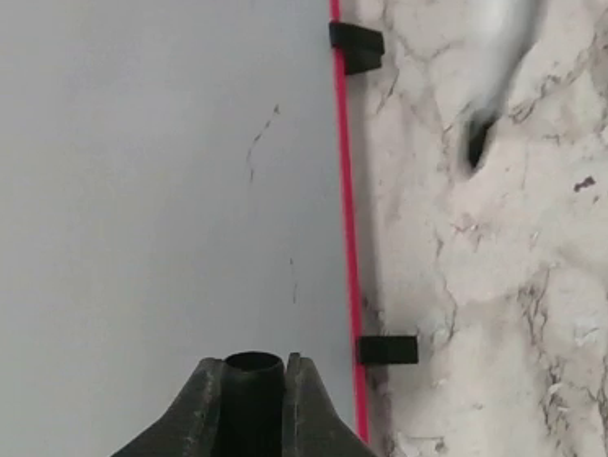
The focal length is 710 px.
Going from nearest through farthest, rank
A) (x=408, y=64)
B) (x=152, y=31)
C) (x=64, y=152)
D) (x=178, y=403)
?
(x=178, y=403), (x=64, y=152), (x=152, y=31), (x=408, y=64)

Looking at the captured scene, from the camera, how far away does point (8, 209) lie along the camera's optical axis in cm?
24.4

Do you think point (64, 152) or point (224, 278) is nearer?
point (64, 152)

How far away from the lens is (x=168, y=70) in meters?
0.308

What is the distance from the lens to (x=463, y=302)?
13.17 inches

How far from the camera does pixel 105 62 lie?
293mm

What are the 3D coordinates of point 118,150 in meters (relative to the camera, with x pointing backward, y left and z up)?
(-0.277, 0.073, 0.030)

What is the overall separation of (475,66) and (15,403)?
0.267 m

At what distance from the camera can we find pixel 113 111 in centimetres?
28.4

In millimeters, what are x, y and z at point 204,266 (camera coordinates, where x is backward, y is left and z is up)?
(-281, 40, -16)

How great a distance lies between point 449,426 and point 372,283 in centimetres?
7.9

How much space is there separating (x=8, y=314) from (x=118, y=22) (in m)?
0.138

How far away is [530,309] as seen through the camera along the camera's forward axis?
1.060 feet

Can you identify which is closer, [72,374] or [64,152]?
[72,374]

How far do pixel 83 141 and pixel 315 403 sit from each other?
18.8cm

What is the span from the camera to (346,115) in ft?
1.165

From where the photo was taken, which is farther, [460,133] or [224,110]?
[460,133]

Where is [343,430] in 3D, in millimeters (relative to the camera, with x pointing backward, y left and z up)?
(-103, -6, -30)

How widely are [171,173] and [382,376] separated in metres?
0.140

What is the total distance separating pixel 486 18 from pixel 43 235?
24.8 centimetres

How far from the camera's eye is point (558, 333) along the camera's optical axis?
0.315m

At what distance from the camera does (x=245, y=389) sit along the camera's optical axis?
117mm

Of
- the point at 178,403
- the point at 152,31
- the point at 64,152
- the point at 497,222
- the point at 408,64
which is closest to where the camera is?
the point at 178,403
